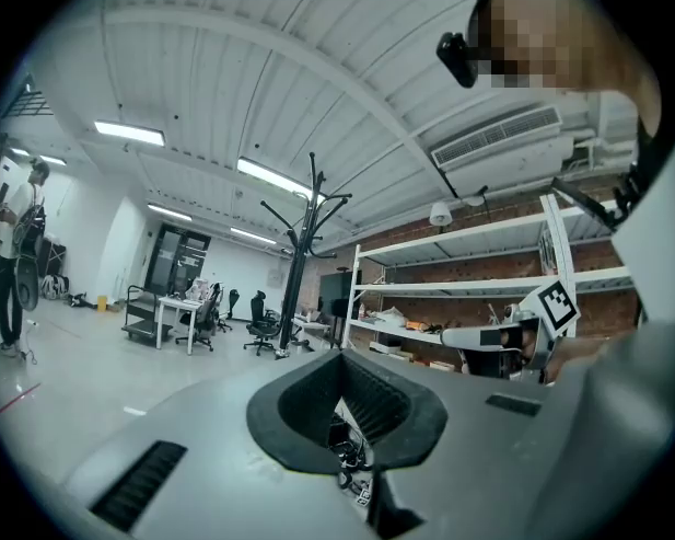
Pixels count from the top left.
Query: What is the distance between the camera and the point at [370, 268]?
A: 2.8 m
B: 0.6 m
C: 1.0 m
D: 1.7 m
Result: A
Query: In terms of distance to the camera, which is greater: the point at [254, 363] or the point at [279, 139]?
A: the point at [254, 363]
B: the point at [279, 139]
Result: A
Query: Between the point at [254, 363] and the point at [272, 156], how far is it?
A: 13.1 m
B: 6.5 m
C: 3.2 m
D: 1.6 m
Result: C
Query: Quick check: how far is the point at [370, 268] from the point at [263, 273]?
A: 11.4 m
B: 3.8 m
C: 19.6 m
D: 6.6 m
Result: B
